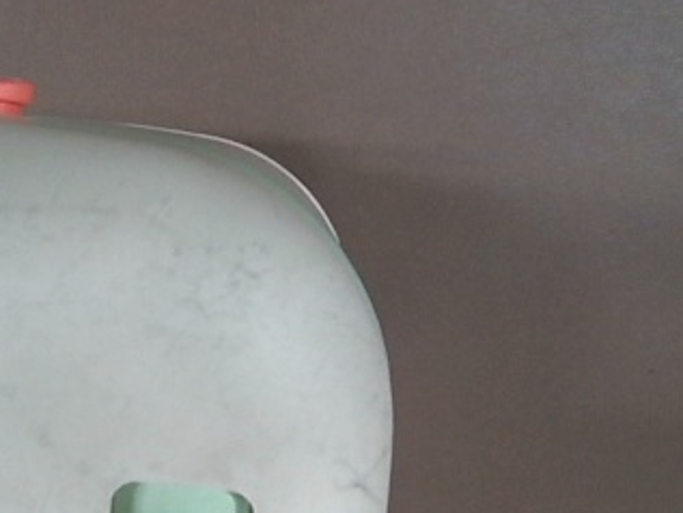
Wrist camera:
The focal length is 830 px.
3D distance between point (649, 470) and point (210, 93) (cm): 23
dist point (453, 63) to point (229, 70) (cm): 8
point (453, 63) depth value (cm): 32
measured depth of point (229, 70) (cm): 31
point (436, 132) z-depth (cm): 32
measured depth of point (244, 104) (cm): 32
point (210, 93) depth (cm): 31
